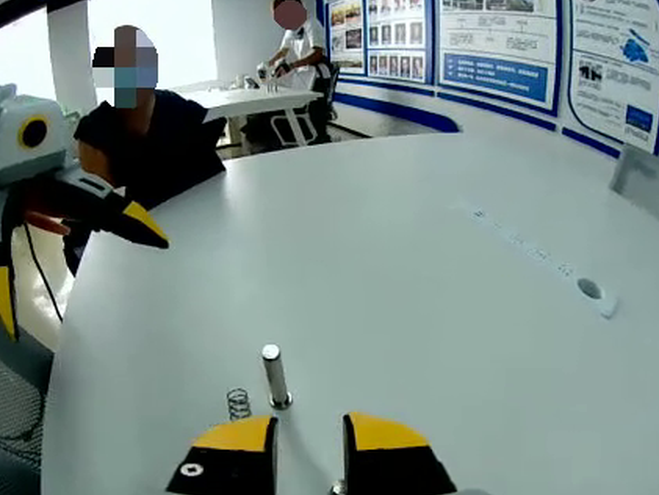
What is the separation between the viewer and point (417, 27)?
97.75 inches

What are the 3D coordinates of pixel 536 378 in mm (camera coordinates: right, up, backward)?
(178, -109, -226)

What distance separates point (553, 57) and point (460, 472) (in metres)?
2.33

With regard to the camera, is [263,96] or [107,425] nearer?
[107,425]

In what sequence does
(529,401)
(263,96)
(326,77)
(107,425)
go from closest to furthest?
(107,425) → (529,401) → (263,96) → (326,77)

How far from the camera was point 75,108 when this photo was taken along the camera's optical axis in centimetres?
309.1

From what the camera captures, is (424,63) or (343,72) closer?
(424,63)

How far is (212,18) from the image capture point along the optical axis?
3.36m

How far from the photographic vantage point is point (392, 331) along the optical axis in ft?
0.93

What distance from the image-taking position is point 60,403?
0.19 meters

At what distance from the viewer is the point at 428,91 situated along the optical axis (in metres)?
2.69

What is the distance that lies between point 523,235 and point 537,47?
2044mm

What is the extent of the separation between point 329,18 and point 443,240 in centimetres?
453.6

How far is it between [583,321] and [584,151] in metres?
1.94

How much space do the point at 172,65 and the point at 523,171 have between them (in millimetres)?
4266

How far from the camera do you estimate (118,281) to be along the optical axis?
347 millimetres

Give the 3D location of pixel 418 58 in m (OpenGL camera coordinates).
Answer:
(0.843, 1.753, -2.636)

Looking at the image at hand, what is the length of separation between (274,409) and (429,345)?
141 millimetres

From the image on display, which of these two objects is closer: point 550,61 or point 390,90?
point 550,61

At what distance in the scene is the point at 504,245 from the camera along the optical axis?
409mm

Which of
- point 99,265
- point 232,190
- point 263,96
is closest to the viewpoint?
point 99,265

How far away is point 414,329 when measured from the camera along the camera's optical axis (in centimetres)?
28.6

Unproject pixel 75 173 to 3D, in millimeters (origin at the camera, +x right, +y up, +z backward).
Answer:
(-219, 68, -221)
